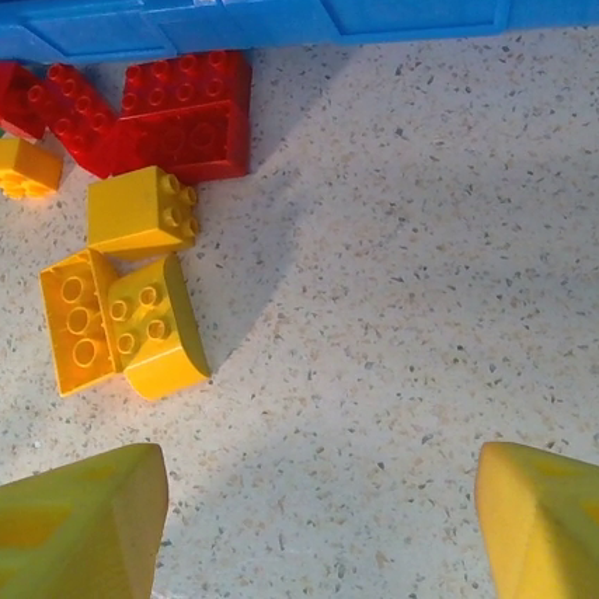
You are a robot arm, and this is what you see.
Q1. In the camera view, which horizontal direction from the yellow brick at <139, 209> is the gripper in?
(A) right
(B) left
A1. (A) right

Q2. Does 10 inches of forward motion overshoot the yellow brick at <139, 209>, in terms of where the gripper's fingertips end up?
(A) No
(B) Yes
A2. (B) Yes

